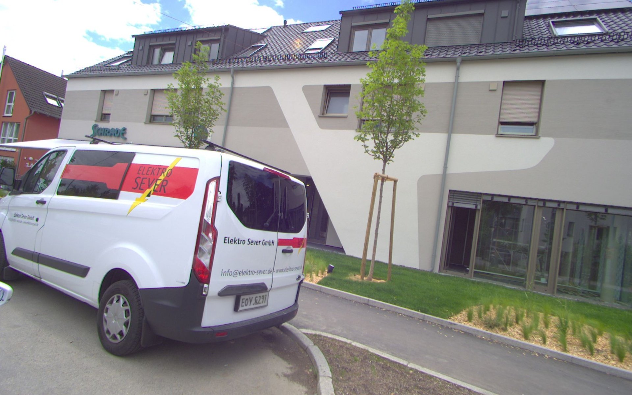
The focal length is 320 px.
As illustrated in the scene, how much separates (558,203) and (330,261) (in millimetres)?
6911

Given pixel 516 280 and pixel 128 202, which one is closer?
pixel 128 202

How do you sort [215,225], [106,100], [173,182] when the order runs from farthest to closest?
1. [106,100]
2. [173,182]
3. [215,225]

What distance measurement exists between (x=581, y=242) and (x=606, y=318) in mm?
9214

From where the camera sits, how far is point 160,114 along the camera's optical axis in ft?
54.1

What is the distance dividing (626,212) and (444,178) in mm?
4771

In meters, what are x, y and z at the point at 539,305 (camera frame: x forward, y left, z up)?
(6.25, -4.27, -1.84)

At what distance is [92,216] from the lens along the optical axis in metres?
3.37

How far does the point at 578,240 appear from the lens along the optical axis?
1353 cm

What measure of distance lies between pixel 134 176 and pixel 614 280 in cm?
1237

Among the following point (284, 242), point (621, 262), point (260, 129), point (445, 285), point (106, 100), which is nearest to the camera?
point (284, 242)

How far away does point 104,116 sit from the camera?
1838 cm

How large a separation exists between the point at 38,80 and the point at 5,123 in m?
4.34

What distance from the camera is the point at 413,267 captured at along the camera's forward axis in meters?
10.9

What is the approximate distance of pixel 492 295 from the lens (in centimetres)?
718

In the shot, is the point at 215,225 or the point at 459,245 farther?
the point at 459,245

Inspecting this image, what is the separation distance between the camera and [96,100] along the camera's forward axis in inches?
714

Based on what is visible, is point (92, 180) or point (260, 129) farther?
point (260, 129)

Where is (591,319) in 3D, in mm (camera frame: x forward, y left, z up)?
(5968, -5023, -1996)

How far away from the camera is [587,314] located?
6298mm

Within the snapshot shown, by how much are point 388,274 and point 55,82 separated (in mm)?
35757

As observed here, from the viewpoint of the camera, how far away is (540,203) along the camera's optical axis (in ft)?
32.0

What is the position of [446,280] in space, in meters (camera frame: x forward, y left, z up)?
(8.56, -3.41, -1.89)
